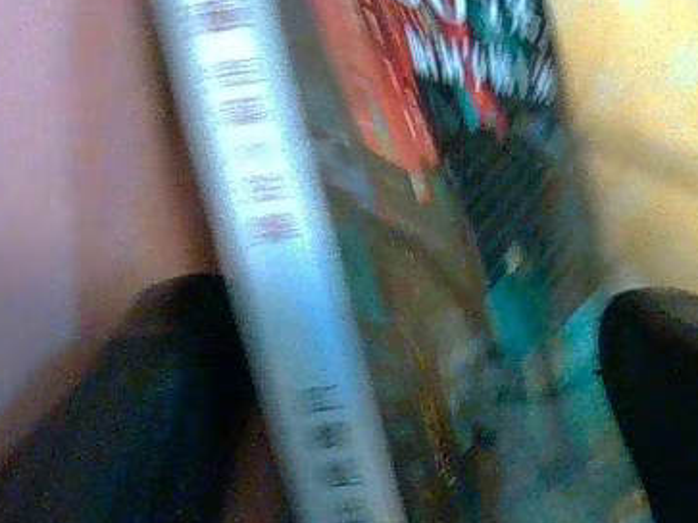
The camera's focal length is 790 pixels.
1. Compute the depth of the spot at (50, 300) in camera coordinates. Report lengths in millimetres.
85 mm
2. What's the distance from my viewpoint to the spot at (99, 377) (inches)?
2.9 in
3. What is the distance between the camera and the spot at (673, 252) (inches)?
9.1 in
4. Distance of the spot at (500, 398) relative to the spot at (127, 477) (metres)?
0.077 m
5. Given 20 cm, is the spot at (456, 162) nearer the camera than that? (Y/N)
Y
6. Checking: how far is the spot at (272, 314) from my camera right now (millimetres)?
75 mm
